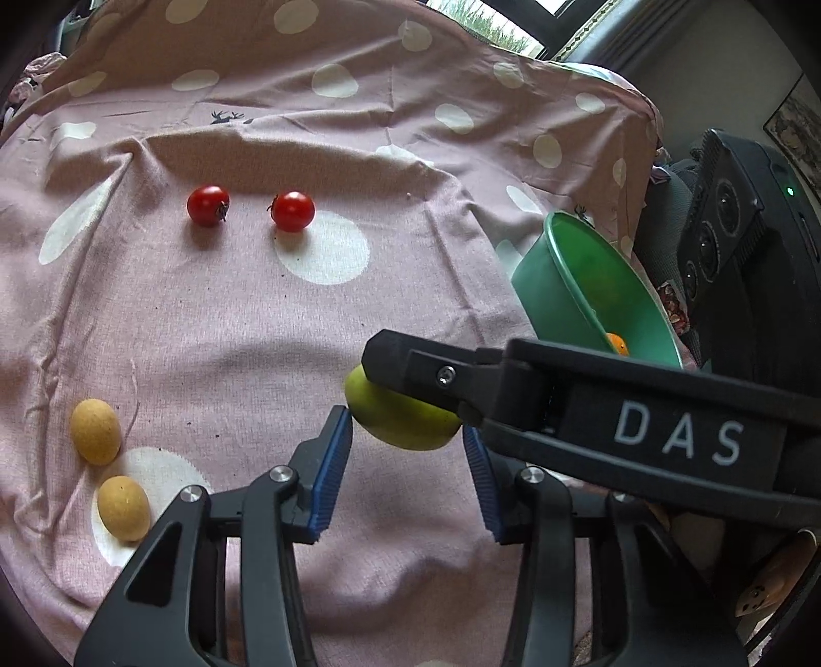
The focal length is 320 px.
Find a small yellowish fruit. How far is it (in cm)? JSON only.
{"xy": [397, 420], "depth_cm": 10.5}
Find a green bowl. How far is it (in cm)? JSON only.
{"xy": [577, 290], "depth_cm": 16.3}
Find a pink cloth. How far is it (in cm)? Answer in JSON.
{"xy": [434, 146], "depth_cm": 36.6}
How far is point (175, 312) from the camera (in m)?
0.131
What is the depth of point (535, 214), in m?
0.383
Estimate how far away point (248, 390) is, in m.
0.133
